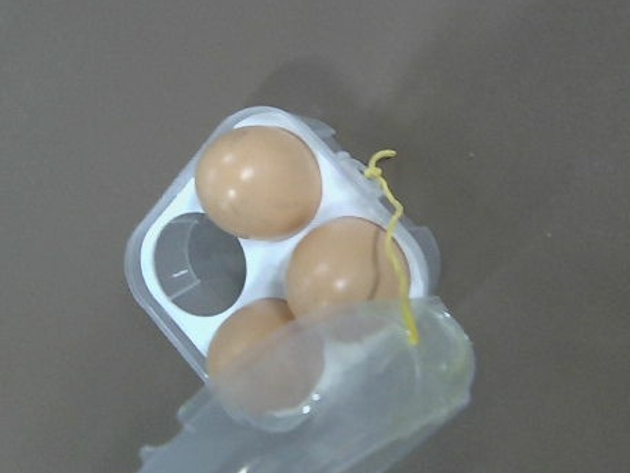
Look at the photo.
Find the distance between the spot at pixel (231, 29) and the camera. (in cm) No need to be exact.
27 cm, roughly.
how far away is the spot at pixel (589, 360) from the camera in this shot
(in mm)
About 237 mm.
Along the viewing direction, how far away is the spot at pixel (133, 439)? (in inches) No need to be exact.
The camera is 13 in from the spot at pixel (133, 439).
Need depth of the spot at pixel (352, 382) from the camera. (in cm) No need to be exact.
The camera is 13 cm from the spot at pixel (352, 382).
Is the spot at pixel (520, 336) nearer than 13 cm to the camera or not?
No
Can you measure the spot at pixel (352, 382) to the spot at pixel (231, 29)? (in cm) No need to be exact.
approx 19 cm
